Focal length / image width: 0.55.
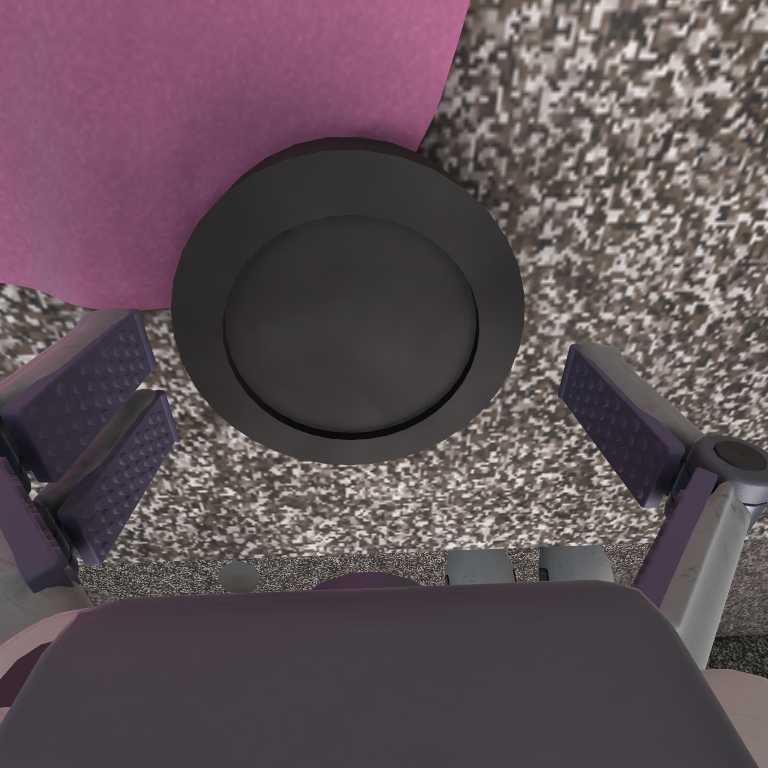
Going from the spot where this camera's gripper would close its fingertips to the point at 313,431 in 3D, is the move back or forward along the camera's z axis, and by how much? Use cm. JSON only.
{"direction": "forward", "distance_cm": 2.8}

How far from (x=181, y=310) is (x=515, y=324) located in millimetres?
102

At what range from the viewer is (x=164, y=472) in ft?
0.677

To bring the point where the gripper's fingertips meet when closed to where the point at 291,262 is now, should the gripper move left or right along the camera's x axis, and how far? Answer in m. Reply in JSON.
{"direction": "left", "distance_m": 0.021}

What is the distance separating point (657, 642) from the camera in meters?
0.020

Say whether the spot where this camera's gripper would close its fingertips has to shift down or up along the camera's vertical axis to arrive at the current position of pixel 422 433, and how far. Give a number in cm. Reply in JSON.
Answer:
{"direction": "down", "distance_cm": 2.2}

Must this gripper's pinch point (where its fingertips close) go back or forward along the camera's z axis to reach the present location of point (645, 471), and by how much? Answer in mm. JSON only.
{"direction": "back", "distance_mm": 35}

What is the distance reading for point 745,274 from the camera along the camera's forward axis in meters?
0.168

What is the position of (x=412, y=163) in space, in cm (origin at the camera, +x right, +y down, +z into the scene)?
(0.7, -5.6, 11.1)

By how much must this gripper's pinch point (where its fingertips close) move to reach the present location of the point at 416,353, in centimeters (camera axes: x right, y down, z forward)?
(1.6, -0.7, 1.4)

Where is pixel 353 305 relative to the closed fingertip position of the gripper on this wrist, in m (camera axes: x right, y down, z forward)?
(-0.004, -0.021, 0.002)

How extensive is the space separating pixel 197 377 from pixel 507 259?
104mm

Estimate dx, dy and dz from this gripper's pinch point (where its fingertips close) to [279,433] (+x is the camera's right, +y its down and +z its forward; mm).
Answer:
(-32, 21, 25)

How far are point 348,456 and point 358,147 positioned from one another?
0.343 feet

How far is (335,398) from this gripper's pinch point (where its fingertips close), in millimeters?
27

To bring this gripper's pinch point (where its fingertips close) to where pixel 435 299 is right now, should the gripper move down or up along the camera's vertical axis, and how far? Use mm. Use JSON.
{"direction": "up", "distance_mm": 23}

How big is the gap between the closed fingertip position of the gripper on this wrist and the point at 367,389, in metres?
0.022

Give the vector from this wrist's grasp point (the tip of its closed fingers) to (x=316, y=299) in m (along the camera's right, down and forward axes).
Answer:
(-0.015, -0.022, 0.000)

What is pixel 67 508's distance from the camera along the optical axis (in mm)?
93

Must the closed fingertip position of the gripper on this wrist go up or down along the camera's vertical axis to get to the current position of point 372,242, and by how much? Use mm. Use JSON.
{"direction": "up", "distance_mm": 37}
